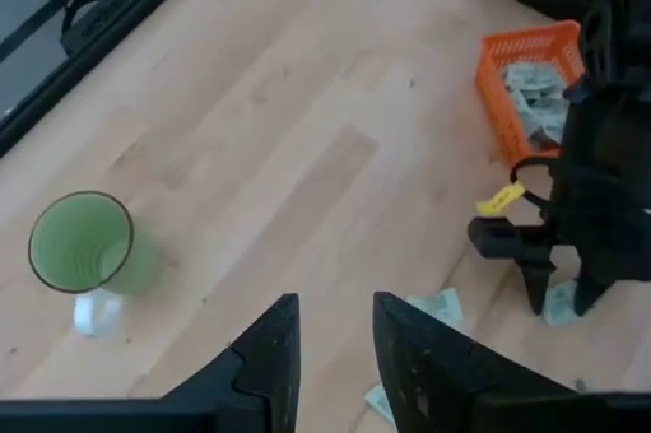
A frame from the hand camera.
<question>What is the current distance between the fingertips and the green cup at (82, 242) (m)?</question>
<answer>It's 0.344 metres.</answer>
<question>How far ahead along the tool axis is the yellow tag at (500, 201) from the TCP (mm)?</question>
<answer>289 millimetres ahead.</answer>
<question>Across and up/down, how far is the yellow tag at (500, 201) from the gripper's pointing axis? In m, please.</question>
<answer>The gripper should go 0.188 metres to the right and 0.052 metres down.</answer>
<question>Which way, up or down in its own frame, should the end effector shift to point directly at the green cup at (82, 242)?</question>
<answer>In the tool frame, the vertical direction toward the green cup at (82, 242) is down.</answer>
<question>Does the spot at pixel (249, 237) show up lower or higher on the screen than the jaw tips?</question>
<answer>The spot at pixel (249, 237) is higher in the photo.</answer>
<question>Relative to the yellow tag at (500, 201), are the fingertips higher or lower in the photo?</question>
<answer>In the photo, the fingertips appear lower than the yellow tag at (500, 201).</answer>
